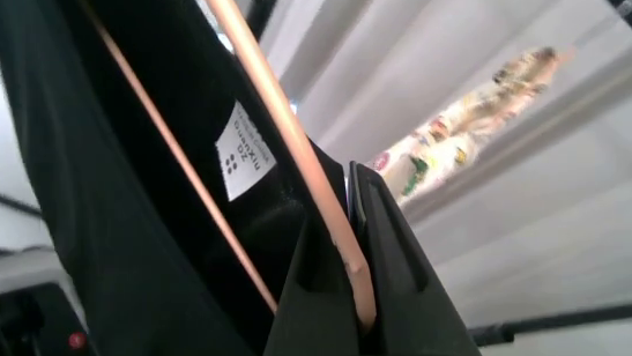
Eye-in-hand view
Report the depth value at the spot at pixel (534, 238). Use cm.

approx. 95.1 centimetres

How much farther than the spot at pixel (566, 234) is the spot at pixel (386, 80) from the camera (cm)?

approx. 28.9 centimetres

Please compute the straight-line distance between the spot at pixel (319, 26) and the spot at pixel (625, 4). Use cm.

approx. 105.8 centimetres

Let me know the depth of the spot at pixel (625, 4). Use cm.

approx. 35.0 centimetres

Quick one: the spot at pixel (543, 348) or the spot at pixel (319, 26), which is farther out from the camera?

the spot at pixel (319, 26)

